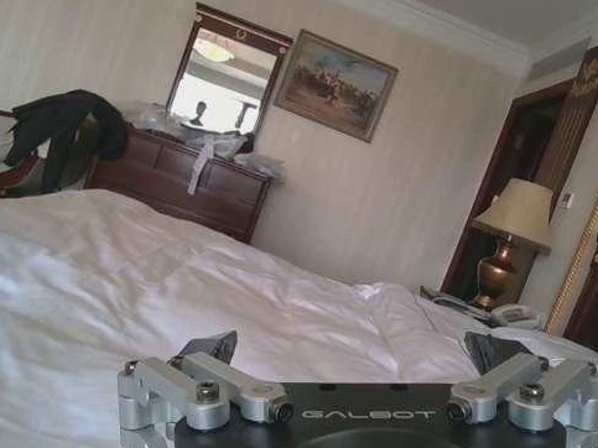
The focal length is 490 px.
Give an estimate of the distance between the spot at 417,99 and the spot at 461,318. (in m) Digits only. 2.55
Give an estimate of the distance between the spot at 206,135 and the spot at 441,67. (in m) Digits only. 1.93
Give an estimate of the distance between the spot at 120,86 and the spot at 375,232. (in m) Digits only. 2.27
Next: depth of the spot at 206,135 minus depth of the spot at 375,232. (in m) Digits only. -0.54
